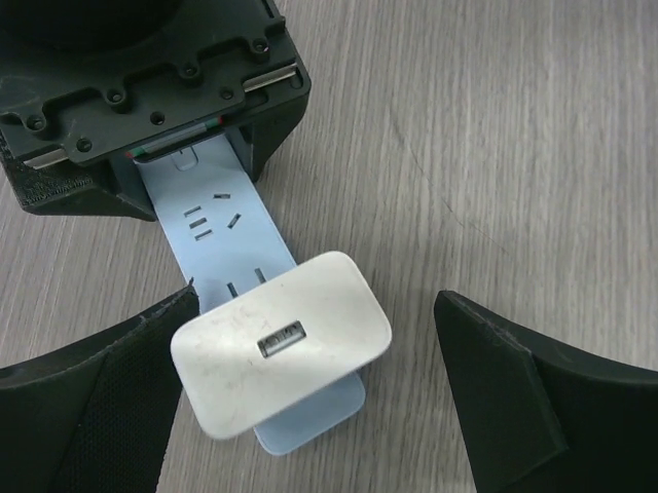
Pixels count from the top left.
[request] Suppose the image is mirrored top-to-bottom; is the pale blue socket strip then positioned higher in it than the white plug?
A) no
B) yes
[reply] A) no
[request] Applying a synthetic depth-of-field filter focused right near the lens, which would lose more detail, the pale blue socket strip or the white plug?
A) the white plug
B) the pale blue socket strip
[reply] B) the pale blue socket strip
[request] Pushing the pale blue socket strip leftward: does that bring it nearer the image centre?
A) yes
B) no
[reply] B) no
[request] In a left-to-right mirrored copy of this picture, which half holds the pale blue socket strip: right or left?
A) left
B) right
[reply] B) right
